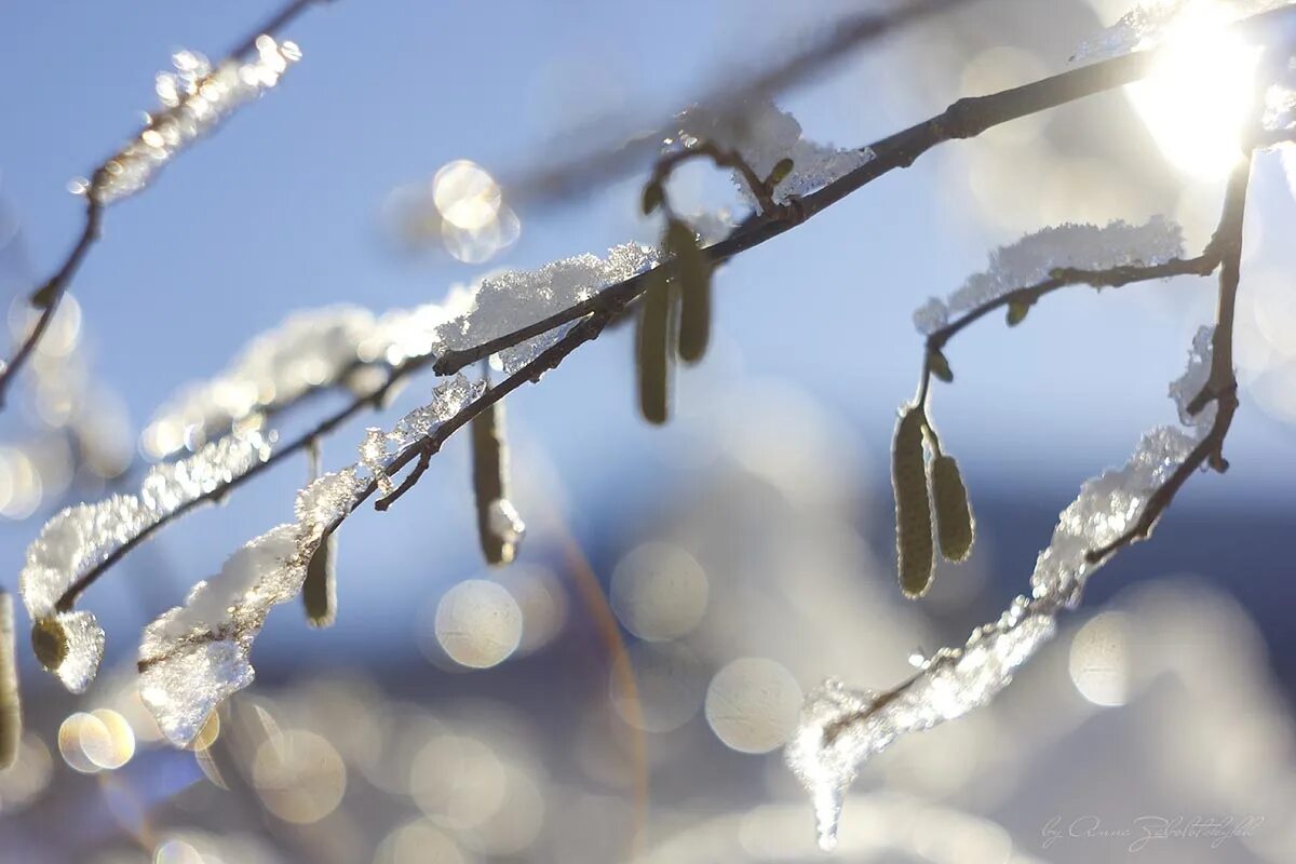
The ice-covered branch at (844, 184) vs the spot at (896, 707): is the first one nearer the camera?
yes
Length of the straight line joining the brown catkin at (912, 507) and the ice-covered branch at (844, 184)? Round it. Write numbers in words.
five centimetres
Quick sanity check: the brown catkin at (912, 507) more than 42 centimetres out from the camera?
no
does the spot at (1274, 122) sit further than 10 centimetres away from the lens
yes
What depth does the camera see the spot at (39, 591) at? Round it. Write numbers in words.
twenty-two centimetres
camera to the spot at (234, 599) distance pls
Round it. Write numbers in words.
twenty centimetres
